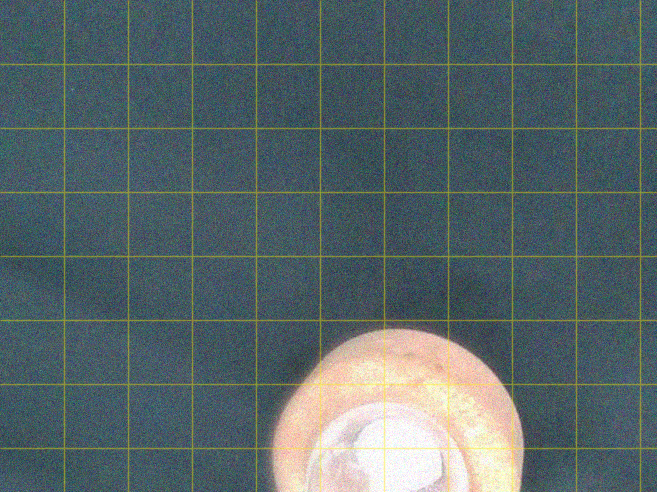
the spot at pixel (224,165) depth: 11.0 inches
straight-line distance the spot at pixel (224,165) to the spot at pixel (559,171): 4.3 inches
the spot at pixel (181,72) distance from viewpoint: 10.9 inches
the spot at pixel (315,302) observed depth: 11.0 inches
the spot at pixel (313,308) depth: 11.1 inches
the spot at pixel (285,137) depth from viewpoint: 10.6 inches
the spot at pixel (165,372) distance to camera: 12.0 inches
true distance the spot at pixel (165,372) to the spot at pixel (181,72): 4.3 inches
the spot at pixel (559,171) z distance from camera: 9.7 inches
